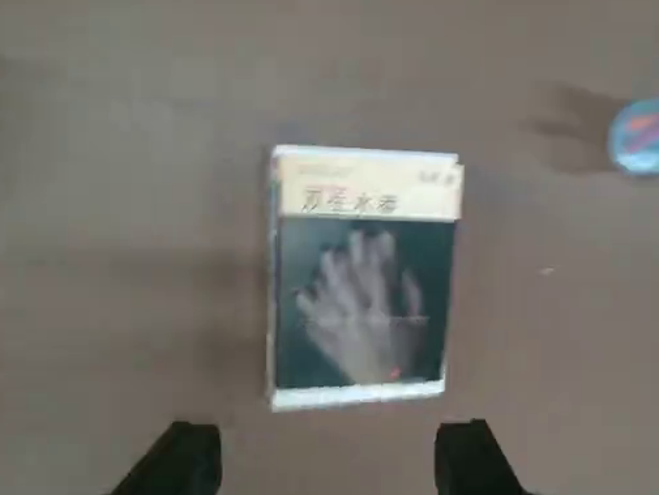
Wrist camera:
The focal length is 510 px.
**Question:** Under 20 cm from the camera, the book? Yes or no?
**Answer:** no

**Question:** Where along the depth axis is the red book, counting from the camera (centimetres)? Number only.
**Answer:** not in frame

